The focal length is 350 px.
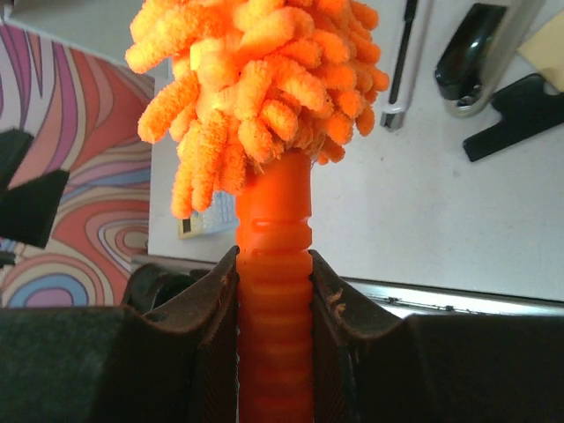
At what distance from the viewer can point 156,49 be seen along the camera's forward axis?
9.5 centimetres

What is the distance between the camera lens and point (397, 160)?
34.6 cm

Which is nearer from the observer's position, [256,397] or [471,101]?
[256,397]

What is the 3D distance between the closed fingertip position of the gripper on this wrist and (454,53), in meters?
0.22

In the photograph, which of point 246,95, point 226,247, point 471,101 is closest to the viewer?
point 246,95

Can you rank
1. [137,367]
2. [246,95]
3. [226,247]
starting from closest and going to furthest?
[137,367] → [246,95] → [226,247]

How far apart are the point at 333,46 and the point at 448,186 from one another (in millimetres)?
261

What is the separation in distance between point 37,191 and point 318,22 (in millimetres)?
332

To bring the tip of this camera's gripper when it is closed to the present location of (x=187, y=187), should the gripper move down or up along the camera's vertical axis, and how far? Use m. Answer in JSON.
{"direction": "up", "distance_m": 0.025}

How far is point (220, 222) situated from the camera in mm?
499

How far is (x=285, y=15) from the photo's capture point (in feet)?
0.28

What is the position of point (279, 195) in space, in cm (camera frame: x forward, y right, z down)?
(10.5, 0.0, -0.6)

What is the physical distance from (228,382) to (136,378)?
0.05 m

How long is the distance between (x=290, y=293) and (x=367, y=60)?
76 mm

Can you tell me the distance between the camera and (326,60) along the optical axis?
0.312 ft

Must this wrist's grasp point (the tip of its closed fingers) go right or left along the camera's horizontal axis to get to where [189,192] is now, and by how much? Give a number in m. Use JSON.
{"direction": "left", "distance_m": 0.025}

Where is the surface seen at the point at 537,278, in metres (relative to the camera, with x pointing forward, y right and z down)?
(0.268, 0.198, 0.049)

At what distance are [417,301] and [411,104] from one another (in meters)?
0.19

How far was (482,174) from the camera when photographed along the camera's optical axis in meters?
0.30

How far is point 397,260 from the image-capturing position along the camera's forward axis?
0.34 meters

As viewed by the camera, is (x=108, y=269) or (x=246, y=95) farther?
(x=108, y=269)

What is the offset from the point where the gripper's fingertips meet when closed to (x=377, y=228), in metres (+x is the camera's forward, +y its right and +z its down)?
(0.208, 0.100, -0.004)

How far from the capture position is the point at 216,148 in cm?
9.4

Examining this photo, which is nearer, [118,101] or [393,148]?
[393,148]

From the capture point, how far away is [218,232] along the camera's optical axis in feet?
1.71

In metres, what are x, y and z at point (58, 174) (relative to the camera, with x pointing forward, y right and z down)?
(0.333, -0.214, -0.040)

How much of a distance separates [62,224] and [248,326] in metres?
0.63
